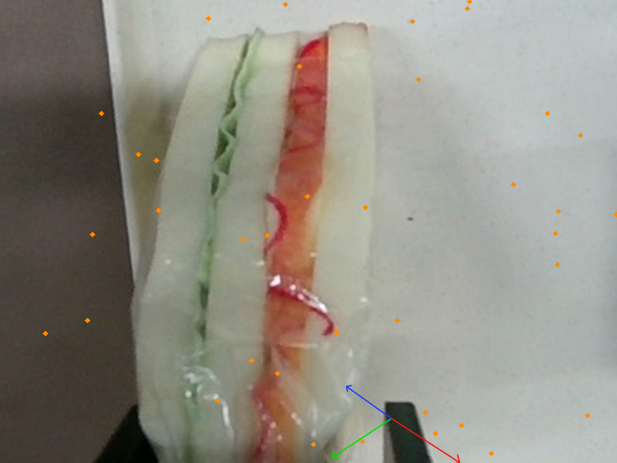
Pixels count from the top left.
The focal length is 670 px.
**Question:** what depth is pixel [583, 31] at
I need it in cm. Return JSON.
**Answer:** {"answer_cm": 19}

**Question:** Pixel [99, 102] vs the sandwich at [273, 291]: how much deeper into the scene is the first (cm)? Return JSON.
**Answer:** {"answer_cm": 6}

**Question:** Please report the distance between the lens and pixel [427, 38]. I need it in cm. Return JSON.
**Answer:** {"answer_cm": 19}

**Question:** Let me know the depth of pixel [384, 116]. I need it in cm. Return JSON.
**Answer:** {"answer_cm": 20}

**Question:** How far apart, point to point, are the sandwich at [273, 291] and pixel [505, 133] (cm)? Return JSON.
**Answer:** {"answer_cm": 10}

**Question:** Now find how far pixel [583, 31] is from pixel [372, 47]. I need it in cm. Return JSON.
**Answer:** {"answer_cm": 6}

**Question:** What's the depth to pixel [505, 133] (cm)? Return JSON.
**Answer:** {"answer_cm": 20}

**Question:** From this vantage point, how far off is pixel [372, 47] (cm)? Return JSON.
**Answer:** {"answer_cm": 19}

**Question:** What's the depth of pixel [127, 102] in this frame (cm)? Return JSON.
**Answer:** {"answer_cm": 20}

